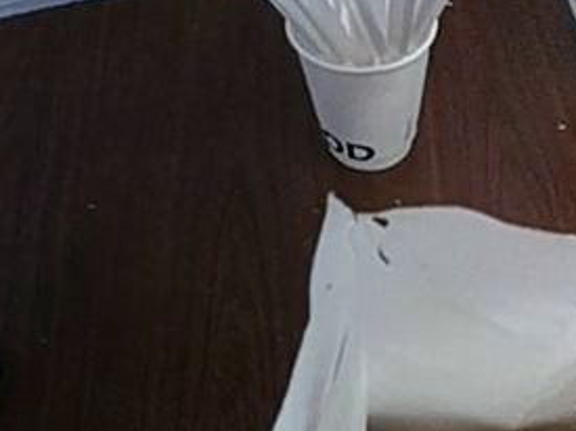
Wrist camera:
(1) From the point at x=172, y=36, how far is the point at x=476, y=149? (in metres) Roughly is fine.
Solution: 0.27 metres
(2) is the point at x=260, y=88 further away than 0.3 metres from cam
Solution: Yes
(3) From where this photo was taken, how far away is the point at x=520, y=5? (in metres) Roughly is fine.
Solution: 0.56 metres
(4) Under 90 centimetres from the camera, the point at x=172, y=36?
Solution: Yes
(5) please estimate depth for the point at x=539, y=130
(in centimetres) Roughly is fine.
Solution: 49 centimetres
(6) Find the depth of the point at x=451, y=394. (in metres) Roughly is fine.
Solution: 0.22 metres
